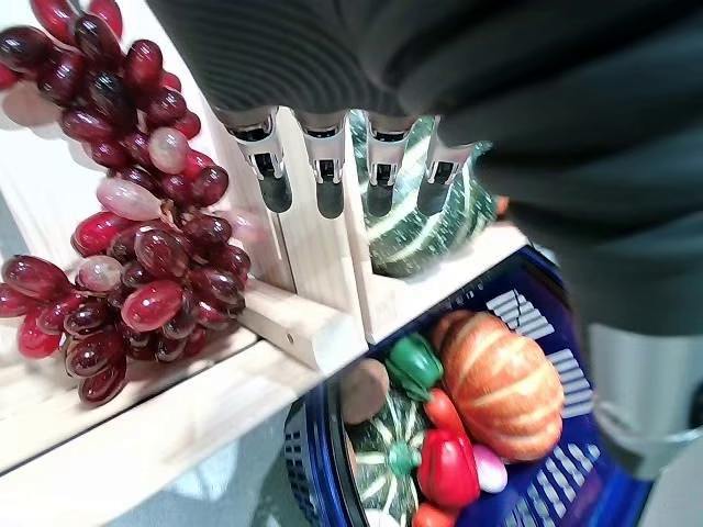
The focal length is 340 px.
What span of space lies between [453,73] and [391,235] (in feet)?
0.681

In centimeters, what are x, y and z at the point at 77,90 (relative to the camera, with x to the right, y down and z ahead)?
(-16.1, -11.1, 19.4)

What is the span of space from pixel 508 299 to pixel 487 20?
58.6cm

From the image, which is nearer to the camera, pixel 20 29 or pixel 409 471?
pixel 20 29

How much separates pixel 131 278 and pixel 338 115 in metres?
0.148

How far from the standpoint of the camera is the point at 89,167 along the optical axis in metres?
0.216

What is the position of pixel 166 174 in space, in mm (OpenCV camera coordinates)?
(-121, -70, 216)

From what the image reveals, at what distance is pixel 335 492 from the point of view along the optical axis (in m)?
0.270

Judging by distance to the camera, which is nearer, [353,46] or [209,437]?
[353,46]

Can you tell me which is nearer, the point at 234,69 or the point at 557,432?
the point at 234,69

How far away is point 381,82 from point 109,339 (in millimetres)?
206

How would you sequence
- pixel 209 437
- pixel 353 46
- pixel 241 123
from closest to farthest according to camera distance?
1. pixel 353 46
2. pixel 241 123
3. pixel 209 437

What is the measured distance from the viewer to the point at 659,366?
6.6 cm

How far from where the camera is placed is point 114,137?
0.683 ft

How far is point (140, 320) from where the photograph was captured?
0.565 ft

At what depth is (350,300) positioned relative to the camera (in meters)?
0.219

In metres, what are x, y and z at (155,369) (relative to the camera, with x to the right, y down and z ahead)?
(-0.126, 0.052, 0.213)

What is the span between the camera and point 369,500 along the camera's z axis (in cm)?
42.7

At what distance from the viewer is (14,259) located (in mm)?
177

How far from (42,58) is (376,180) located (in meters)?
0.195

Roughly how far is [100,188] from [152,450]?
148 mm

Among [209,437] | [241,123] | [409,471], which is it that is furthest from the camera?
[409,471]

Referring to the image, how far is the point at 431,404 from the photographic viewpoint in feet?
1.624
